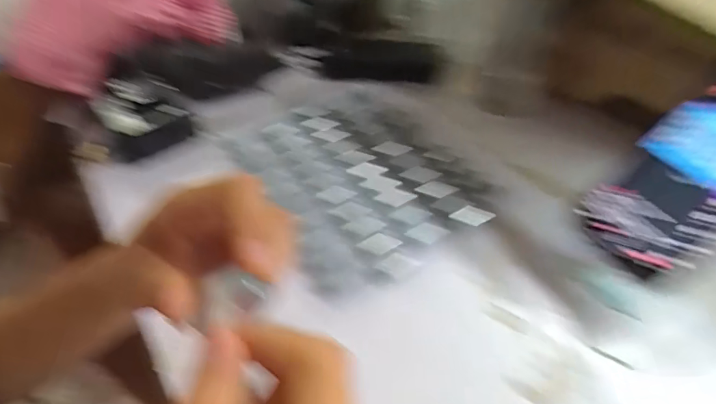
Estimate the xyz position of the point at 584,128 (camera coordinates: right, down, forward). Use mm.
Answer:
(254, -83, 464)

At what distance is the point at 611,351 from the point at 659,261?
7.5 cm

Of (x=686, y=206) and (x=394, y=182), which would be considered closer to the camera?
(x=686, y=206)

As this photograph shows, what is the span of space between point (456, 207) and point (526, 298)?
10.1 cm

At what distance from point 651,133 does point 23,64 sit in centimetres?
62.2

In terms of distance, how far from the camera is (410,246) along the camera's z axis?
1.185ft

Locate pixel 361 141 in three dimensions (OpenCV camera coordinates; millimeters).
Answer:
(4, -67, 456)

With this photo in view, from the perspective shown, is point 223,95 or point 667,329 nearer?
point 667,329

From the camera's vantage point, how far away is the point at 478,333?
31.8 centimetres

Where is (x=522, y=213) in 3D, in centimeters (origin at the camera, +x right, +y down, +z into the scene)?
(15.4, 1.0, 38.7)

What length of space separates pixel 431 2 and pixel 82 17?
1.639 feet

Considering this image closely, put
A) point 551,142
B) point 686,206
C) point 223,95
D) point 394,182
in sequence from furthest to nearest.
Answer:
point 223,95 > point 551,142 > point 394,182 > point 686,206

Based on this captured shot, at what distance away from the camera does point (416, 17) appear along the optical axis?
682 mm

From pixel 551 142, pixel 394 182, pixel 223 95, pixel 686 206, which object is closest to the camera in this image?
pixel 686 206

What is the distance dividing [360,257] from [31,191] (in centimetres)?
46.1

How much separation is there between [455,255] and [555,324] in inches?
3.62

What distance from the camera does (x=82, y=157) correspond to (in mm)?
415

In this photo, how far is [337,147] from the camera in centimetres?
44.7

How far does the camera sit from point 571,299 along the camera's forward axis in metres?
0.34

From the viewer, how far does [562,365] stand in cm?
30.3

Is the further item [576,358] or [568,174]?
[568,174]

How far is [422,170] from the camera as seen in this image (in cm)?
42.5

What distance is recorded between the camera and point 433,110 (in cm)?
49.6
